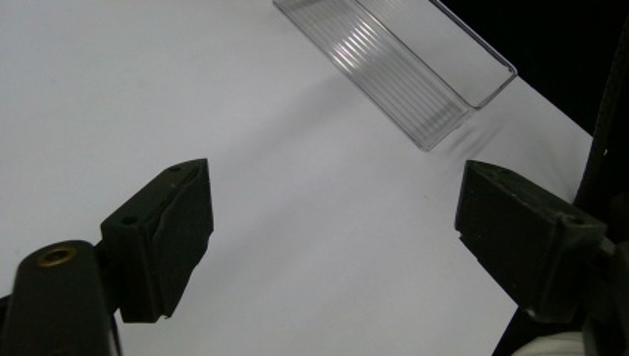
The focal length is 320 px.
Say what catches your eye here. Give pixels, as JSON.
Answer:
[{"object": "clear plastic tray", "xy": [414, 73]}]

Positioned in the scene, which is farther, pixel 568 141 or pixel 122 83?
pixel 568 141

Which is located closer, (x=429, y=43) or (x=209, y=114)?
(x=209, y=114)

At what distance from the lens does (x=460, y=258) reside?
286 millimetres

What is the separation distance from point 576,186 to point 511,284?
0.40 meters

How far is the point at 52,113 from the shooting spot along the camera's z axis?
0.804ft

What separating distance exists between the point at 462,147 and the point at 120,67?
1.133ft

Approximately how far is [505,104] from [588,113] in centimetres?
15.2

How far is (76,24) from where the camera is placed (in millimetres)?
288

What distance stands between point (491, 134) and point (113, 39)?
1.338ft

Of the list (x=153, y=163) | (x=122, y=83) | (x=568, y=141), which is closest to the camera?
(x=153, y=163)

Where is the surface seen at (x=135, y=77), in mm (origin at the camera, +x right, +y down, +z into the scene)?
(-156, -88, 279)

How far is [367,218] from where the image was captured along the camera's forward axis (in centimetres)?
27.9

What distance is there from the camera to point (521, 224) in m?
0.08

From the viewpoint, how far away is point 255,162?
0.901ft

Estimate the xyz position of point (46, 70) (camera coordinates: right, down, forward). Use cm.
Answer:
(-21.8, -8.8, 26.0)

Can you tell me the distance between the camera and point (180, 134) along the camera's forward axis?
26.7cm

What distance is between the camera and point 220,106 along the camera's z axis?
0.29 metres
